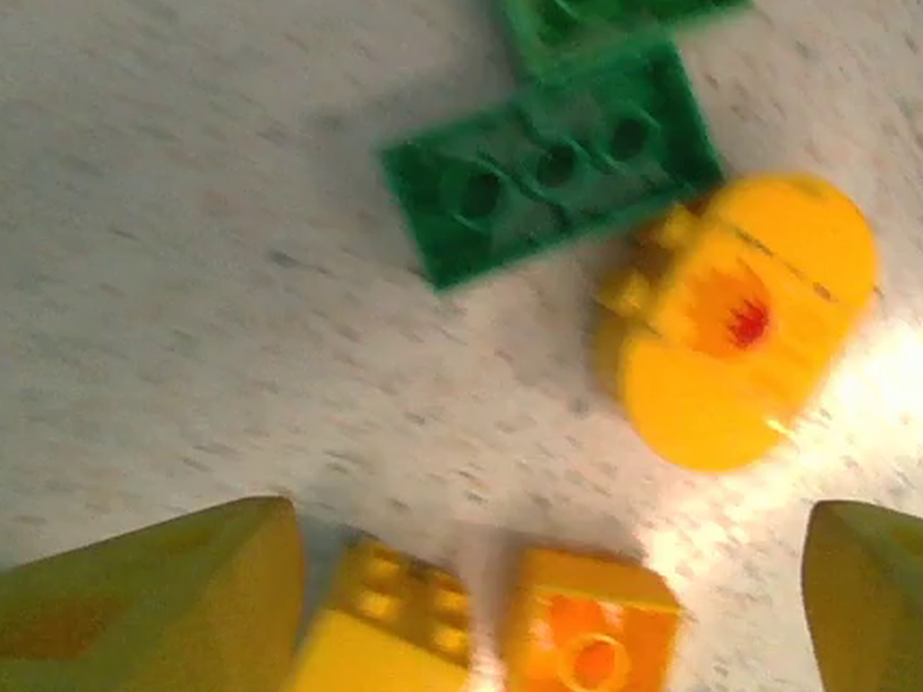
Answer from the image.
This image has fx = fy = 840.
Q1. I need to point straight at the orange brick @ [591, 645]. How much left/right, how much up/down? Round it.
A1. 1 centimetre to the right, then 8 centimetres down.

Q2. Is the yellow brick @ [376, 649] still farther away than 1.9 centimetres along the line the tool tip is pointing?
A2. Yes.

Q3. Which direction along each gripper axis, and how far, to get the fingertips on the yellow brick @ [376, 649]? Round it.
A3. Move the gripper 3 centimetres to the left, 7 centimetres down and 4 centimetres forward.

